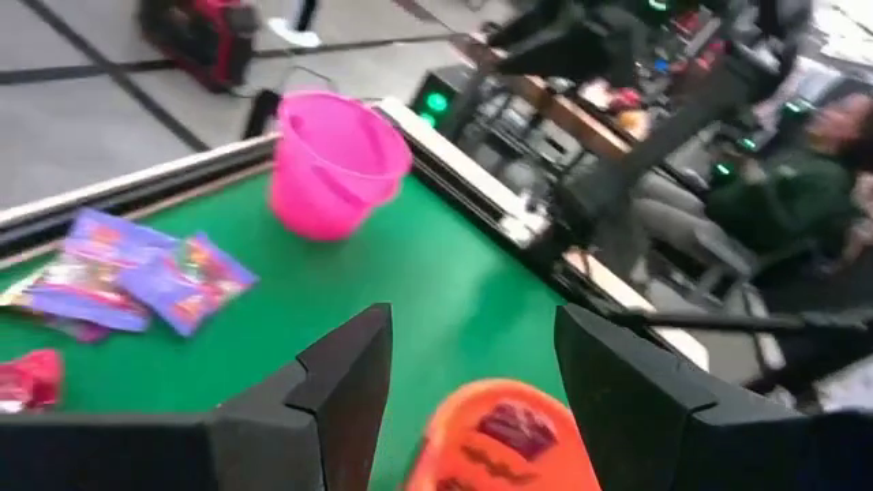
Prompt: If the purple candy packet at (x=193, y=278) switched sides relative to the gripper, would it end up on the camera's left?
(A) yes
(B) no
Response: B

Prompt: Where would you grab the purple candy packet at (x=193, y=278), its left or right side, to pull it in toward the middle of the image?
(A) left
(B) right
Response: B

